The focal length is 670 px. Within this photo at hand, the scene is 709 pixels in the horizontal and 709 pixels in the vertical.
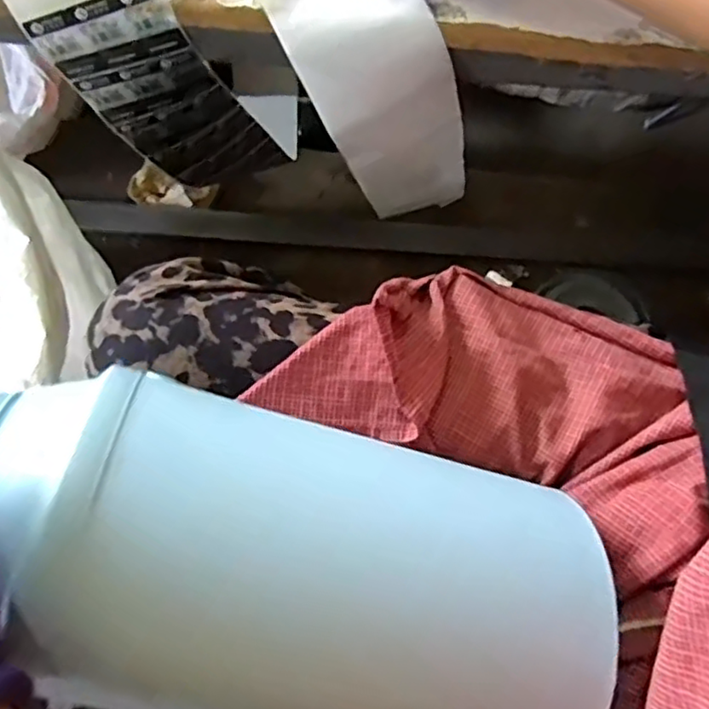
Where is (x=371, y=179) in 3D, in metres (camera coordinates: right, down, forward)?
(0.014, -0.147, 0.546)

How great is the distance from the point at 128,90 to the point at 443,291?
0.282 metres

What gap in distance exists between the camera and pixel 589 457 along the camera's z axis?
43.5 centimetres

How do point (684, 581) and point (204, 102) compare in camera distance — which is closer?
point (684, 581)

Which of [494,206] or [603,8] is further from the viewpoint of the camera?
[494,206]

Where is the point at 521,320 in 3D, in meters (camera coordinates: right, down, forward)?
(0.117, -0.025, 0.475)

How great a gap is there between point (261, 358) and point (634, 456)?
0.774ft

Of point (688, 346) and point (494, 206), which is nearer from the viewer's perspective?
point (688, 346)

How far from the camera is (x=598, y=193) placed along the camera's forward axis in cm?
93.5

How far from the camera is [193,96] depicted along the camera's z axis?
510mm

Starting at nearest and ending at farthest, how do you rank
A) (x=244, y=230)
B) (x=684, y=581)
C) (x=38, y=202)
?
(x=684, y=581)
(x=38, y=202)
(x=244, y=230)

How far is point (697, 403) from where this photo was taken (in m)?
0.425

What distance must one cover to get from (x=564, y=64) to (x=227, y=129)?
30.2cm

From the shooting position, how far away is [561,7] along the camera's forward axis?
419 millimetres

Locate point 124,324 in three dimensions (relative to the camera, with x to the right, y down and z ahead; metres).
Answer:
(-0.141, -0.020, 0.409)

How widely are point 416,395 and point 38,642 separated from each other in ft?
0.747

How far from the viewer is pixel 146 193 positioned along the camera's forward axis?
0.888 meters

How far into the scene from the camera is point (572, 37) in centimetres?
42.3

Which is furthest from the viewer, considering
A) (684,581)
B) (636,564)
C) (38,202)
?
(38,202)

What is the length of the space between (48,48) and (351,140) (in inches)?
8.69

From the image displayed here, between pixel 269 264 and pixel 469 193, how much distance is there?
0.292 metres

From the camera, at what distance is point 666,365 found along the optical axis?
1.561ft

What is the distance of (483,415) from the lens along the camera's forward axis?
1.421 feet
